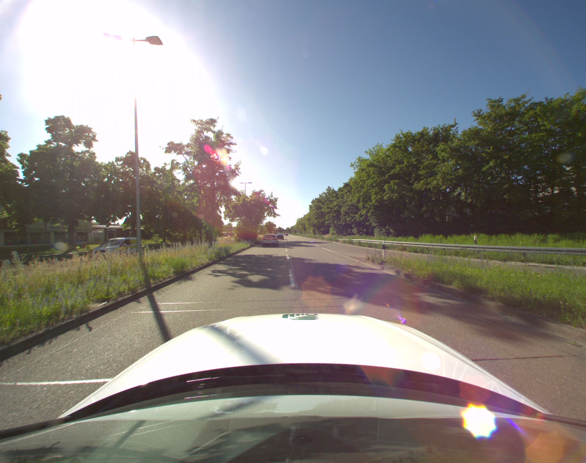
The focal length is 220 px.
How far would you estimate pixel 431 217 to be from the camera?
2415 centimetres

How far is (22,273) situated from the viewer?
555 centimetres

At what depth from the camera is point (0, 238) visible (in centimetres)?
2604

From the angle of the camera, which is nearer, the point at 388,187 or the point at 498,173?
the point at 498,173

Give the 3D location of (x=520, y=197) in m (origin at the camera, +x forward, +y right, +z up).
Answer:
(18.05, 18.42, 2.66)

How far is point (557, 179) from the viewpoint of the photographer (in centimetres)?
1906

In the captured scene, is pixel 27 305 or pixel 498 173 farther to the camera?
pixel 498 173

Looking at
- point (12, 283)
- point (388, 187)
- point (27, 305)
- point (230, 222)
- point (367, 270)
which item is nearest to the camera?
point (27, 305)

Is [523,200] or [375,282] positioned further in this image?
[523,200]

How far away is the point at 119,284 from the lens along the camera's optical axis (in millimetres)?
5238

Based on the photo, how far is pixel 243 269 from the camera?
9.15 metres

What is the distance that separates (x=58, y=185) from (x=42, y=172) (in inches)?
63.8

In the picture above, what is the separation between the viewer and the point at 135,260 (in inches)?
317

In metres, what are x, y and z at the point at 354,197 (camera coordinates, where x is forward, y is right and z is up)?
(31.00, 8.08, 4.57)

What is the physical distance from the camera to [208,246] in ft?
52.7

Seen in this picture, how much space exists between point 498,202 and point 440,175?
22.7ft

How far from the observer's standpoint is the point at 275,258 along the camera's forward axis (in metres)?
13.0

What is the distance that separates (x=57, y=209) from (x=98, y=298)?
28.9m

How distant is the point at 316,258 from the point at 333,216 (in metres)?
34.6

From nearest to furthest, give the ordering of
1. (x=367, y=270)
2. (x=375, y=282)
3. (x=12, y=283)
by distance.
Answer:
1. (x=12, y=283)
2. (x=375, y=282)
3. (x=367, y=270)

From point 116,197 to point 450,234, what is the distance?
3914 centimetres

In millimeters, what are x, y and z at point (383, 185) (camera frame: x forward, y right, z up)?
(29393, 11524, 5876)

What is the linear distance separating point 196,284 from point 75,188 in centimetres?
2772
